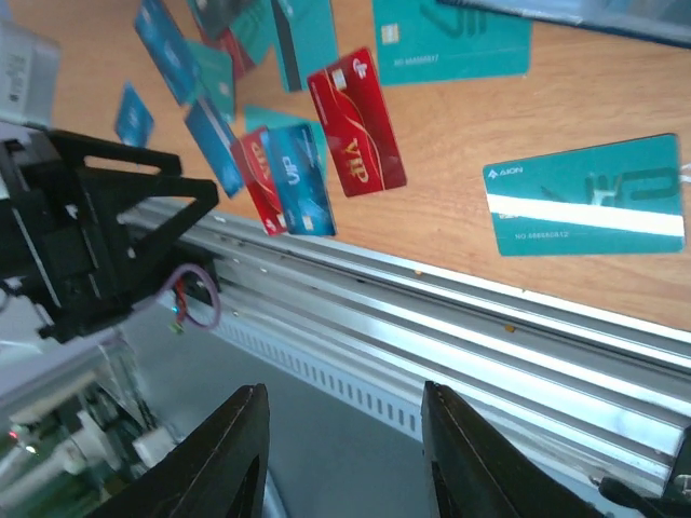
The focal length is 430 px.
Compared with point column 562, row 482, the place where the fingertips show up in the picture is higher.
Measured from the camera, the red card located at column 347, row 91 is 10.5 in away.
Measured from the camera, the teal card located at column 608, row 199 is 7.8 in away.
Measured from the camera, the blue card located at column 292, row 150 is 12.6 in away.
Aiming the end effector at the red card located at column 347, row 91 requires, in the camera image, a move up.
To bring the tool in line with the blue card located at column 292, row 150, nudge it left.
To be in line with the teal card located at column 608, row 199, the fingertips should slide 4.9 in to the right.
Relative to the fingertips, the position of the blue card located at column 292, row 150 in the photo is higher.
